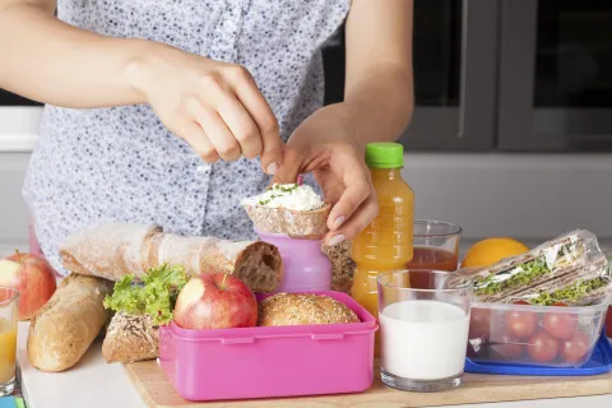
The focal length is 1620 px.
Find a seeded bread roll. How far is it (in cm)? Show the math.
Position in the image: (304, 310)
Opposite edges: (259, 309), (353, 311)
Size in the image = sqrt((353 - 259)**2 + (311 - 309)**2) = 94 px
True size ~ 7.7 cm
Distance from the camera = focal length * true size / size in the image = 1620 * 7.7 / 94 = 132.7 cm
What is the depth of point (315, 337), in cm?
128.2
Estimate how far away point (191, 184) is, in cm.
168.5
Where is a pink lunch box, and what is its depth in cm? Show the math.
Position in the image: (269, 358)
Opposite edges: (162, 366), (371, 351)
Size in the image = sqrt((371 - 162)**2 + (366 - 351)**2) = 210 px
True size ~ 16.6 cm
Distance from the camera = focal length * true size / size in the image = 1620 * 16.6 / 210 = 128.1 cm
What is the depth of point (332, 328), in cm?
128.5
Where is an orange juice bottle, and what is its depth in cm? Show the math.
Position in the image: (386, 225)
Opposite edges: (376, 355), (394, 143)
Size in the image = sqrt((394 - 376)**2 + (355 - 143)**2) = 213 px
True size ~ 18.7 cm
Distance from the camera = focal length * true size / size in the image = 1620 * 18.7 / 213 = 142.2 cm
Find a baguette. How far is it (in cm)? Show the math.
Position in the image: (170, 250)
Opposite edges: (60, 245), (279, 263)
Size in the image = sqrt((279 - 60)**2 + (263 - 245)**2) = 220 px
True size ~ 19.8 cm
Distance from the camera = focal length * true size / size in the image = 1620 * 19.8 / 220 = 145.8 cm
